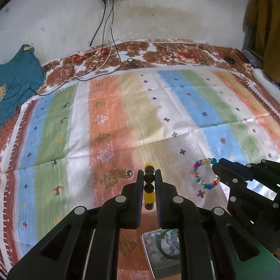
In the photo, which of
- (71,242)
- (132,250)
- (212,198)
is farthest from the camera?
(212,198)

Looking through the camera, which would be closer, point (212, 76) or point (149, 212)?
point (149, 212)

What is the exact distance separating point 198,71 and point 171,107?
386 mm

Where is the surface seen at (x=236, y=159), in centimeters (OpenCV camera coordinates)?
(27.7, 5.4, 30.3)

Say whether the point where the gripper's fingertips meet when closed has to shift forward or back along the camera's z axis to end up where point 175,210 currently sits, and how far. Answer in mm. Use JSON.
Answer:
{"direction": "back", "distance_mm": 61}

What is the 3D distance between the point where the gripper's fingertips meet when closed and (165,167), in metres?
0.183

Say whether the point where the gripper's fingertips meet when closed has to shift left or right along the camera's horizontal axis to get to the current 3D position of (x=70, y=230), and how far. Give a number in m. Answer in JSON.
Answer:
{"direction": "left", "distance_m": 0.047}

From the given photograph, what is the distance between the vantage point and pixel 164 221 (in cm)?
6.2

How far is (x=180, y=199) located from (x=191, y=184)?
9.06 inches

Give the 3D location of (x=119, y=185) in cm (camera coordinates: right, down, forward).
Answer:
(-4.7, 9.9, 27.9)

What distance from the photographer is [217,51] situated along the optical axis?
29.11 inches

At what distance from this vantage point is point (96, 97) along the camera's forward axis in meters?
0.458

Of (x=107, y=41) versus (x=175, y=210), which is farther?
(x=107, y=41)

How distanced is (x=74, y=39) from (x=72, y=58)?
0.144m

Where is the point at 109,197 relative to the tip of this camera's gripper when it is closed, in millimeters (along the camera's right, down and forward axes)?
(-74, 84, 128)

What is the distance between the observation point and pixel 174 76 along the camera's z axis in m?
0.556

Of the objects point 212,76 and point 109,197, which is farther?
point 212,76

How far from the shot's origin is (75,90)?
495 mm

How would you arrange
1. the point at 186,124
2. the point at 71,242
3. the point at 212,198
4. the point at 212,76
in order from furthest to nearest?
the point at 212,76 > the point at 186,124 > the point at 212,198 > the point at 71,242

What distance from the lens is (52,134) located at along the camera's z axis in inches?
14.39

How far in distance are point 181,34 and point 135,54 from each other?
439mm

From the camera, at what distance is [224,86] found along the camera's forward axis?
53.0 cm

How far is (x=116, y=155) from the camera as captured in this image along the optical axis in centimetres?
32.5

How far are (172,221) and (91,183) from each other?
0.258 metres

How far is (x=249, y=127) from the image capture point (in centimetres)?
37.3

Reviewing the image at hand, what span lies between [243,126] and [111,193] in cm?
48.1

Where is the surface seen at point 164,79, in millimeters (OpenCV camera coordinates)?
(103, -268, 533)
